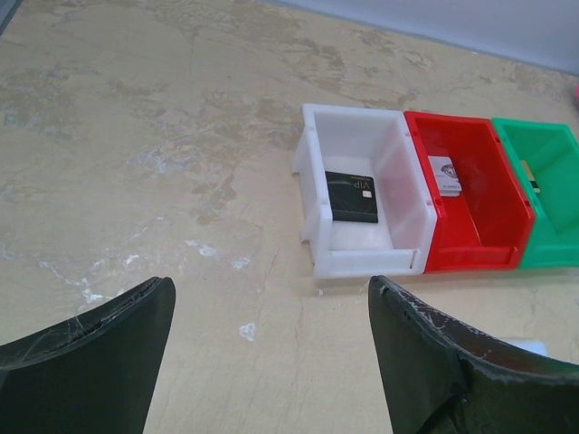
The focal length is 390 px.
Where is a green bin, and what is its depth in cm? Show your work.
Position in the image: (575, 212)
Opposite edges: (547, 123), (574, 266)
Size in pixels = √((574 − 547)² + (266 − 123)²) = 146 px
Physical size ≈ 18.3 cm
Depth = focal length × physical size ÷ size in pixels = 390 × 18.3 ÷ 146 = 48.9 cm
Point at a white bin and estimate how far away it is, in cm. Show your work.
Position in the image: (355, 139)
Opposite edges: (361, 108), (367, 276)
Size in pixels = √((367 − 361)² + (276 − 108)²) = 168 px
Physical size ≈ 18.5 cm
Depth = focal length × physical size ÷ size in pixels = 390 × 18.5 ÷ 168 = 42.9 cm
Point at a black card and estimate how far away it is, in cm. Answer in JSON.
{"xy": [352, 187], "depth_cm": 46.9}
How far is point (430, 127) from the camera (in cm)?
46.2
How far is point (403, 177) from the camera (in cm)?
42.7
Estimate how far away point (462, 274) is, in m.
0.451
